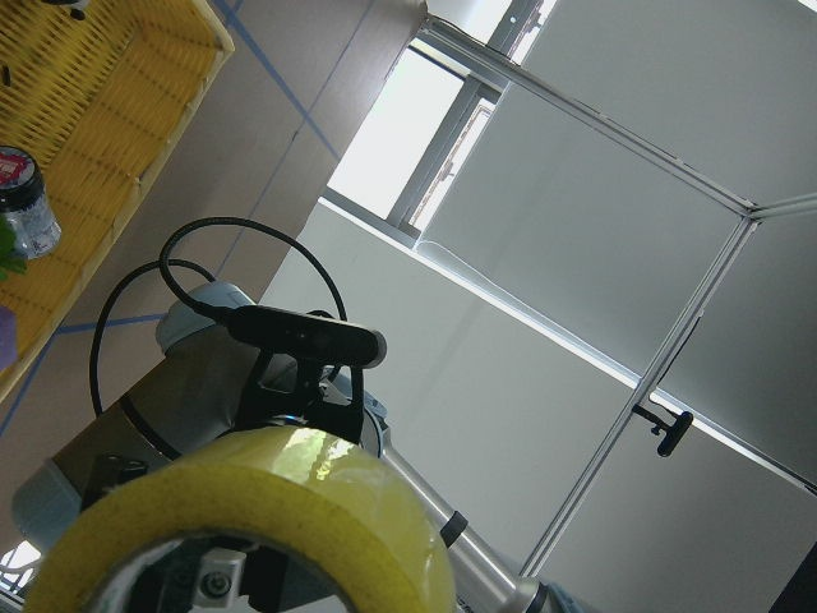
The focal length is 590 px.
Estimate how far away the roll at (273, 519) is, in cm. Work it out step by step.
True span: about 11.9 cm
Endpoints: (78, 519), (427, 519)
Span in pixels = 427 - 78 = 349 px
Depth = focal length * true span / span in pixels = 590 * 11.9 / 349 = 20.1 cm
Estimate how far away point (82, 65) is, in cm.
50.3
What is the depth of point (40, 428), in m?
0.722
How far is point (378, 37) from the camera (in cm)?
108.7
